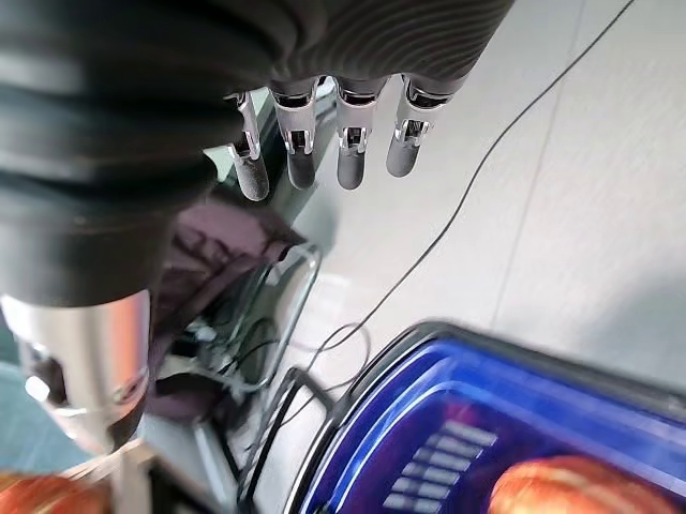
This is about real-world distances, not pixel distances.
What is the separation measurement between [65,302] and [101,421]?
33 millimetres

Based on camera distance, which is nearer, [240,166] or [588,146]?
[240,166]

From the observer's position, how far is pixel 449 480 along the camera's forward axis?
301mm

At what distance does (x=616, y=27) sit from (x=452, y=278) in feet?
1.711

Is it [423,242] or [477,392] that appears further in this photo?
[423,242]

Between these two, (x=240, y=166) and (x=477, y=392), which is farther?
(x=477, y=392)

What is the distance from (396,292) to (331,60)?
75.0 cm

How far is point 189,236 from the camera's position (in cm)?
97.1

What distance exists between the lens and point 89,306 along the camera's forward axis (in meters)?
0.056

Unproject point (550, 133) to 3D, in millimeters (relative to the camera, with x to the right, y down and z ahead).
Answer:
(409, -255, 623)

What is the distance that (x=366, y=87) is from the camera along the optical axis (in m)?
0.129

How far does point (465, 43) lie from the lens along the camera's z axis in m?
0.074

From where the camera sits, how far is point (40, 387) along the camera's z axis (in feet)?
0.207

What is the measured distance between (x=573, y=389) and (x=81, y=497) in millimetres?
407

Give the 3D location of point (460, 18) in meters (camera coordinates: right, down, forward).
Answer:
(0.026, -0.049, 0.066)

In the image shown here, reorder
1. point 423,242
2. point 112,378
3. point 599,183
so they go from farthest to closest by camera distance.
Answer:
point 423,242, point 599,183, point 112,378

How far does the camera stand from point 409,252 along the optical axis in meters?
0.803

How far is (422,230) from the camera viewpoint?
2.609 ft

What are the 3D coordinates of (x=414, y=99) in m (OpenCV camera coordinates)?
(0.031, -0.061, 0.120)

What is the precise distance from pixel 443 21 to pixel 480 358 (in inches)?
8.97

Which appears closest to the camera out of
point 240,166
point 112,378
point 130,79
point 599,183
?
point 130,79

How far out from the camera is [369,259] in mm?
910

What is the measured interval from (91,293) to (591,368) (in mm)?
244
